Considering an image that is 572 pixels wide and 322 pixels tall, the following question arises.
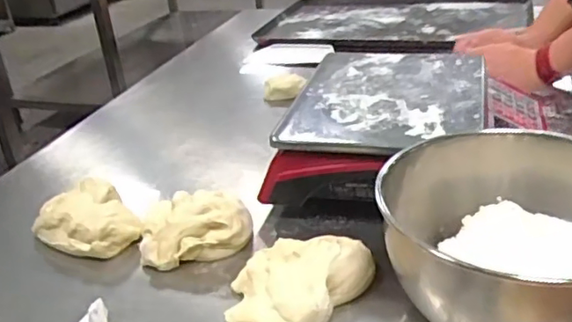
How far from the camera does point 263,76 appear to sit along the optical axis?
1175mm

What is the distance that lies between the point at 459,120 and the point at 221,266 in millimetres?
295

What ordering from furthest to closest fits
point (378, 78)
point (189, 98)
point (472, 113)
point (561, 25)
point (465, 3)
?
point (465, 3)
point (189, 98)
point (561, 25)
point (378, 78)
point (472, 113)

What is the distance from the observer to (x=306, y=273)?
0.539m

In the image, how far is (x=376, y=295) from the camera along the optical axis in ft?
1.851

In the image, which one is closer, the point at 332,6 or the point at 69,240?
the point at 69,240

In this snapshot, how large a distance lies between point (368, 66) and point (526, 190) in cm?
30.6

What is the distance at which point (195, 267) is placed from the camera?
62.1 centimetres

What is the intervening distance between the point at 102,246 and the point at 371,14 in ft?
3.107

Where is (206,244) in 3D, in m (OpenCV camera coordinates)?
(-0.083, 0.087, 0.620)

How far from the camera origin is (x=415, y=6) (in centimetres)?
140.7

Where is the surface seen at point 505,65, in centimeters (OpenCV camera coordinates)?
(33.8, -14.7, 91.3)

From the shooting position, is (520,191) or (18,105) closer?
(520,191)

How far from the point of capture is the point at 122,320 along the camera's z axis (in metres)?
0.551

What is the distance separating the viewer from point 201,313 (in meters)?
0.562

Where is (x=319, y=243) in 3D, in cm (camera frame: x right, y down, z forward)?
(3.2, 8.0, 57.3)

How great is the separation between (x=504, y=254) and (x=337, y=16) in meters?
0.920

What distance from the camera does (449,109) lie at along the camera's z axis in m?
0.660

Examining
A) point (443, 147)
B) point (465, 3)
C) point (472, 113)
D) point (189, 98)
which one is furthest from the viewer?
point (465, 3)

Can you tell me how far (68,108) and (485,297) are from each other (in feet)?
8.143

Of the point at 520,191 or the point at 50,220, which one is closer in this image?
the point at 520,191

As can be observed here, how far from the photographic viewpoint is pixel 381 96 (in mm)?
713

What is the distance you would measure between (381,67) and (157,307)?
1.407 feet
